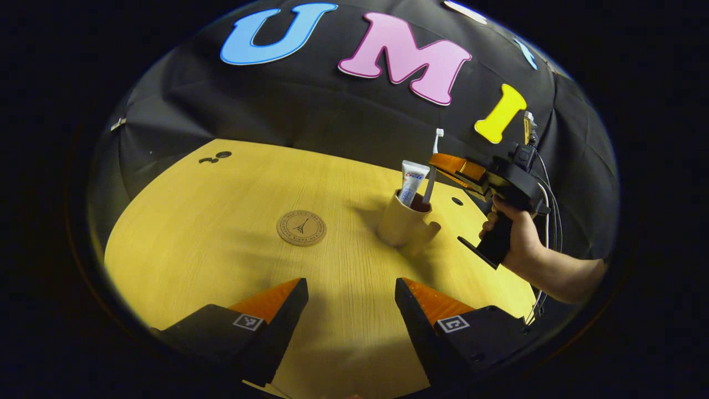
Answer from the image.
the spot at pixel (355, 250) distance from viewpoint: 29.0 cm
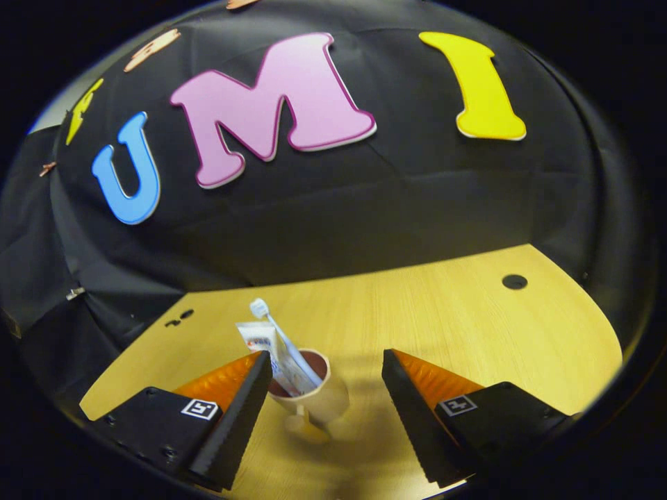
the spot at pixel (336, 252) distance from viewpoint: 48.3 cm
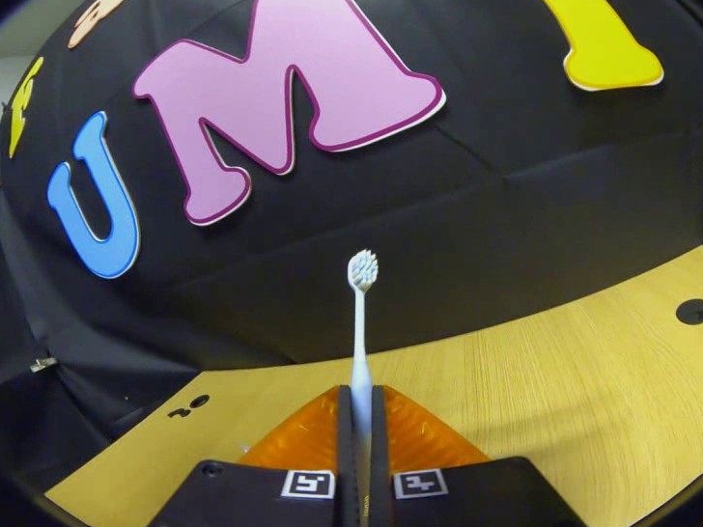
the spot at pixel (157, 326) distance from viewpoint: 56.2 cm
